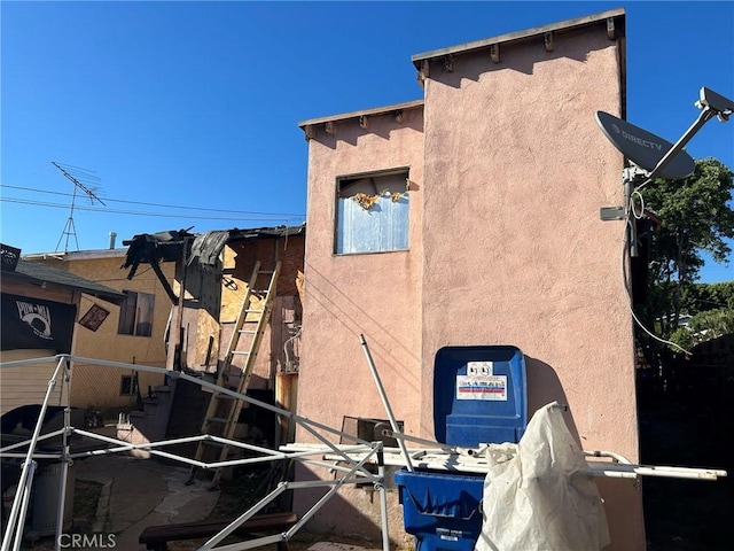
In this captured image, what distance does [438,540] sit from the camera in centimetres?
443

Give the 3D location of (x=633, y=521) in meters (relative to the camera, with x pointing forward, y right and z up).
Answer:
(5.21, 2.65, -2.45)

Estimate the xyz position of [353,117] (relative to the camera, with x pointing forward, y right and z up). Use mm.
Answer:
(7777, -196, 2338)

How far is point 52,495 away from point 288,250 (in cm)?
557

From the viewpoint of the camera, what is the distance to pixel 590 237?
19.2ft

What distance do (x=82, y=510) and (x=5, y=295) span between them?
13.6 ft

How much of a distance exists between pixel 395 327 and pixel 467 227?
1.66 metres

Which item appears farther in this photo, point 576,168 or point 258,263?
point 258,263

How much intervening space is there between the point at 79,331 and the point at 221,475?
11028mm

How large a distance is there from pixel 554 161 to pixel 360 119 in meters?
2.94

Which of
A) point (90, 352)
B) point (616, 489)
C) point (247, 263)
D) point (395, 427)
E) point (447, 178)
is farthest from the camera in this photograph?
point (90, 352)

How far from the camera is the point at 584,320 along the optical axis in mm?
5762

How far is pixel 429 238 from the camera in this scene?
6711 millimetres

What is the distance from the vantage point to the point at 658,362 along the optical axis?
15.8 meters

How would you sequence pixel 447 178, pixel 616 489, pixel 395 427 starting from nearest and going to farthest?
pixel 395 427 → pixel 616 489 → pixel 447 178

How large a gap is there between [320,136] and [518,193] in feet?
10.8

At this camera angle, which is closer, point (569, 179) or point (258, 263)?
point (569, 179)

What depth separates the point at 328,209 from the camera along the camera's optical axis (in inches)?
309

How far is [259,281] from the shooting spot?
1067 centimetres

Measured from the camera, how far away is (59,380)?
10461 millimetres

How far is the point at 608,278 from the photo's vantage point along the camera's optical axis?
5723 millimetres

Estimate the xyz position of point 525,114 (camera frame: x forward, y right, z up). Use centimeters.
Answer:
(641, 194, 197)

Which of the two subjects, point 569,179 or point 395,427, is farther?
point 569,179
